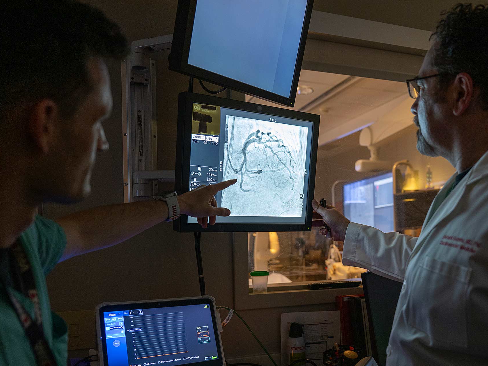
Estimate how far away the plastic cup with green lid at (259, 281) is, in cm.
181.6
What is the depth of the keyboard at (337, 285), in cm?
195.4
